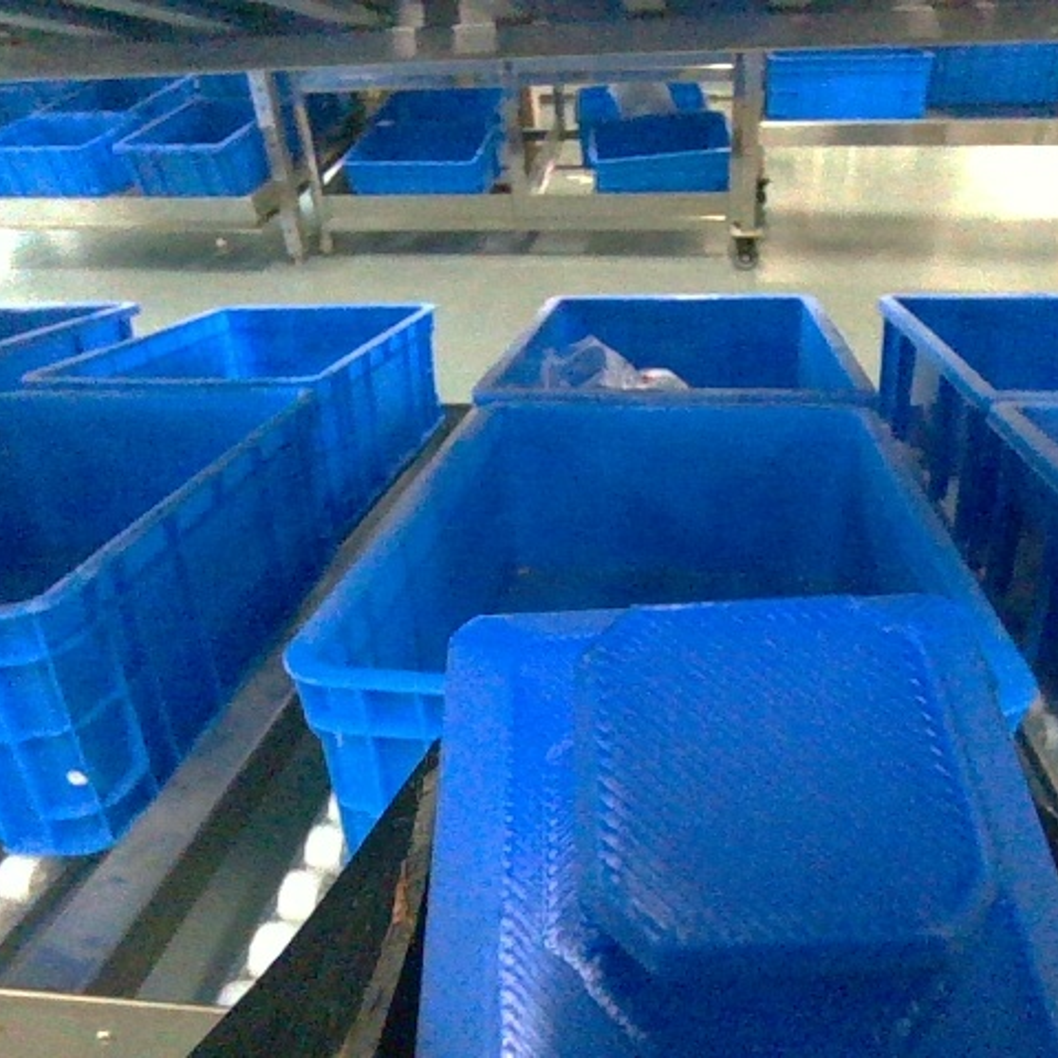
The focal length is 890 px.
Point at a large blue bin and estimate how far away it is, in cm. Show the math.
Position in the image: (662, 765)
Opposite edges: (437, 827), (1039, 827)
Span in pixels = 1039 - 437 = 602 px
Real span ≈ 4.4 cm
Depth = focal length · real span / span in pixels = 890 · 4.4 / 602 = 6.5 cm
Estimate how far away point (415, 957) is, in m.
0.063
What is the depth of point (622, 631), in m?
0.068
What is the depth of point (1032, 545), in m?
0.647
